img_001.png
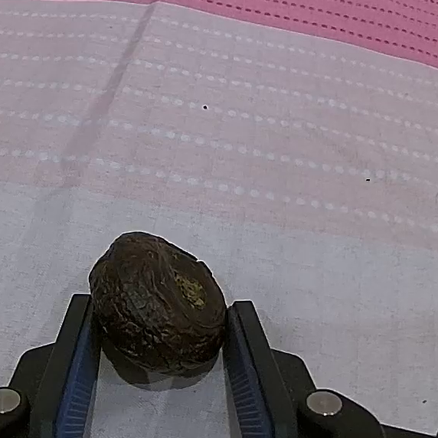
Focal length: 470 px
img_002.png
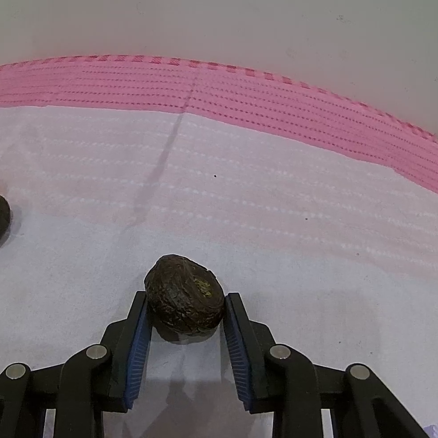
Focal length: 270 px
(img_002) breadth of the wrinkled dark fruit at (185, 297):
1.3 inches
